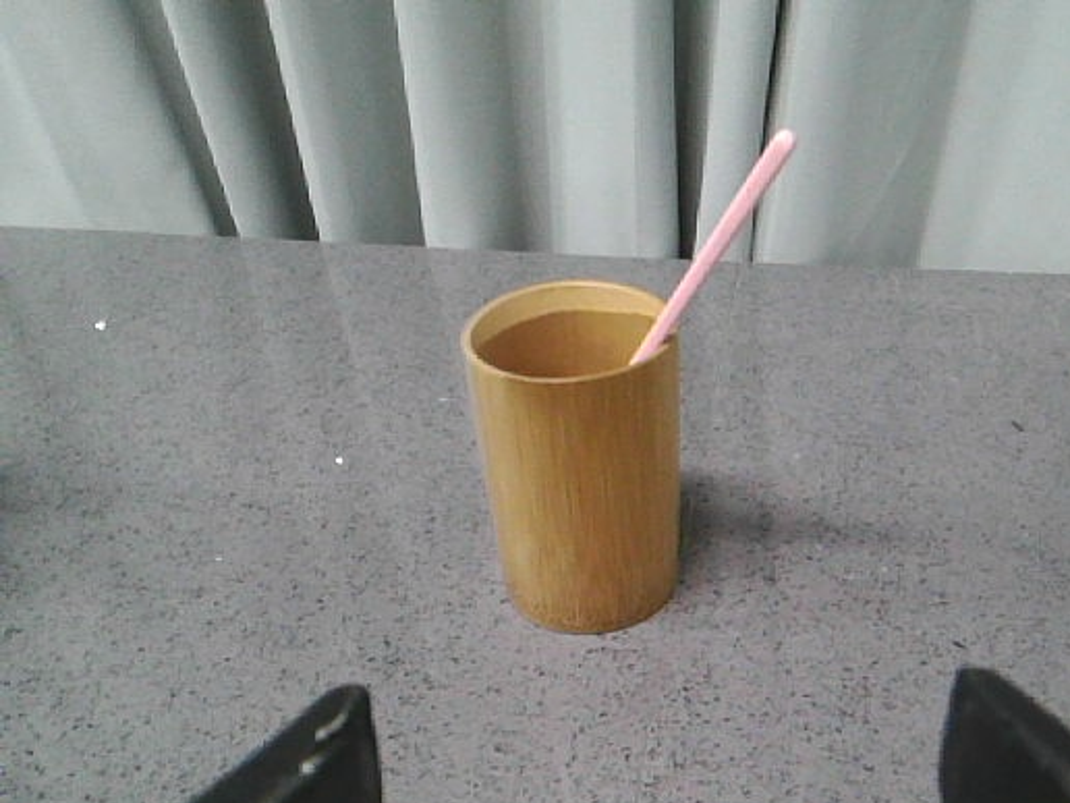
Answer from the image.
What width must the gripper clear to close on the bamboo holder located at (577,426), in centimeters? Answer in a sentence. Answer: The bamboo holder located at (577,426) has a width of 7.6 cm.
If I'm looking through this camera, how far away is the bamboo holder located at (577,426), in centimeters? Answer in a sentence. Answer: In this image, the depth of the bamboo holder located at (577,426) is roughly 36.6 cm.
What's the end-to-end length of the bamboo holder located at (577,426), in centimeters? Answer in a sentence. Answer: Lengthwise, the bamboo holder located at (577,426) comes in at around 14.6 cm.
